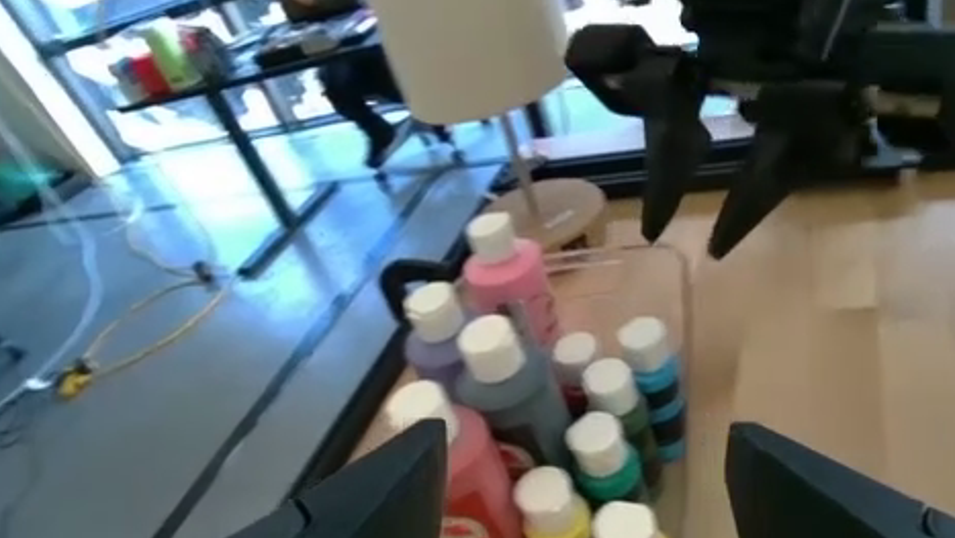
Q: What direction should the gripper shift laterally to get farther from the small blue bottle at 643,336? Format: JSON
A: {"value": "left"}
Q: The small blue bottle doesn't move. Which way, right or left, does the white cap at 487,338 need to travel in the image to reach it? Format: JSON
A: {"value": "right"}
Q: Would a 300 millimeters forward shift leave the gripper's fingertips beyond the white cap at 487,338? Format: JSON
A: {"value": true}
